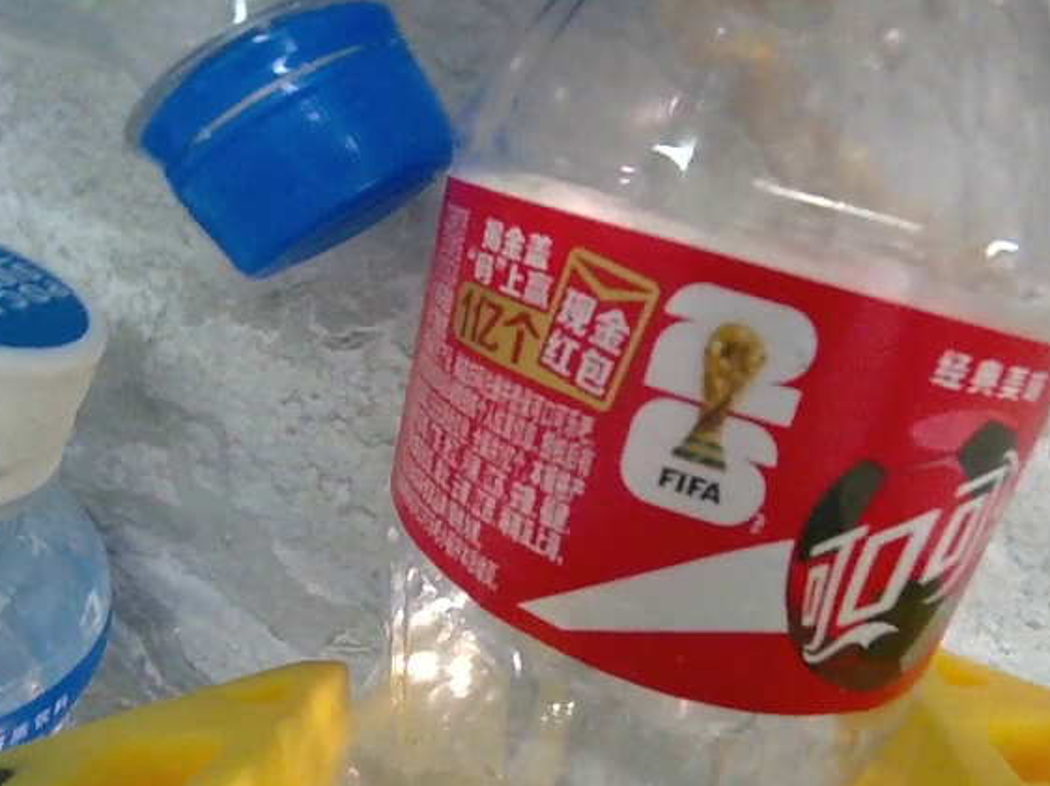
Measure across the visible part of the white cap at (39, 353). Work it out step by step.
True size ≈ 2.7 cm
Edges: (39, 267), (39, 486)
Size in the image = 486 - 267 = 219 px
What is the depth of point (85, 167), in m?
0.109
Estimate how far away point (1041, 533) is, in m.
0.114
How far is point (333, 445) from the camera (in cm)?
11.8
